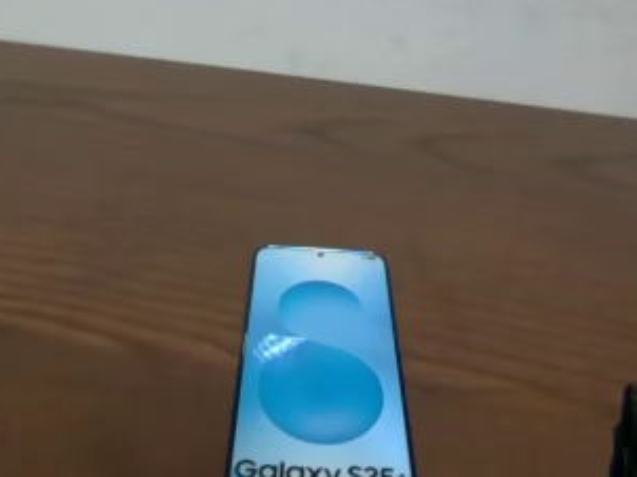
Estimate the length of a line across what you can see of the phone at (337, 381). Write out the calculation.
Actual span ≈ 7.5 cm
Opposite edges: (238, 376), (404, 386)
Span in pixels = √((404 − 238)² + (386 − 376)²) = 166 px
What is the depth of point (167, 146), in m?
0.500
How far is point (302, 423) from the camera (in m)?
0.290
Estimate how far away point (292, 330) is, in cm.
33.6
